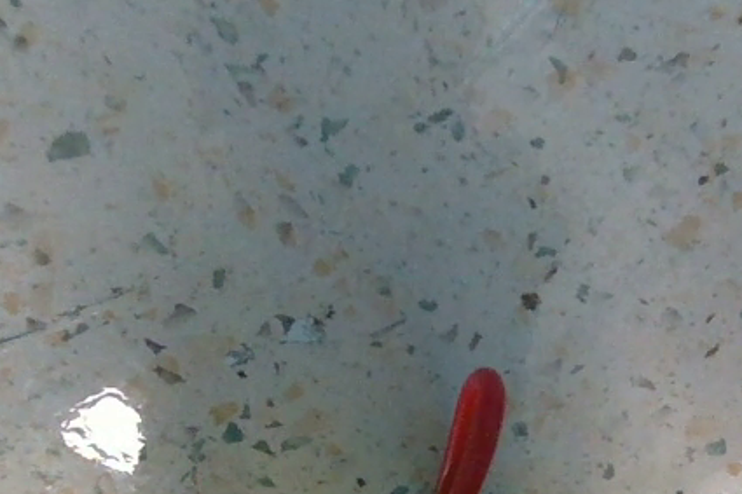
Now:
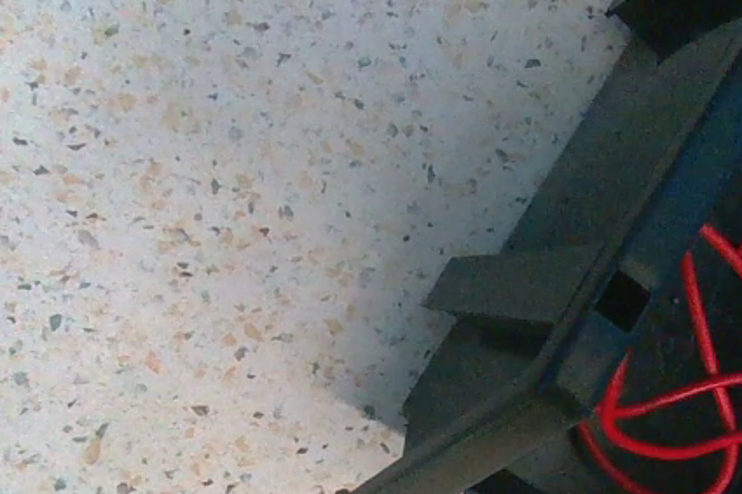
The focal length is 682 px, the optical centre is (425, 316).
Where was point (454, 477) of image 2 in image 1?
moved
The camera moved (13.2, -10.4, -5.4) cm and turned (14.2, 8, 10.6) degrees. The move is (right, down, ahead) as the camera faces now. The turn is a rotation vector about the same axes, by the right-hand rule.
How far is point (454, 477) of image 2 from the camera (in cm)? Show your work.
Same point in image 1: it moved, so can't triangulate
Estimated depth: about 11.3 cm
